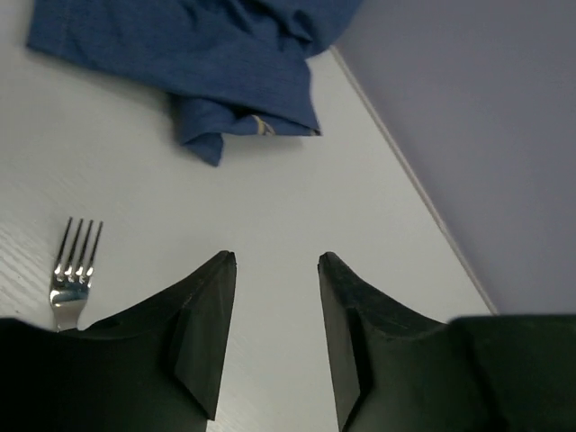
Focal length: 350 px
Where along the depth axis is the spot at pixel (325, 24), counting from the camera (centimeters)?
41.9 cm
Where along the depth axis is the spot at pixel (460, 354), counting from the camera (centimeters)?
3.6 cm
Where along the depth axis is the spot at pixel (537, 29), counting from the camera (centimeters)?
42.8 cm
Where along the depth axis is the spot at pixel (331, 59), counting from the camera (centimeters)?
53.1 cm
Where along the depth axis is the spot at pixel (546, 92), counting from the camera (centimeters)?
46.5 cm
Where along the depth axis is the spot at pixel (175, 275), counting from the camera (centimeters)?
29.5 cm
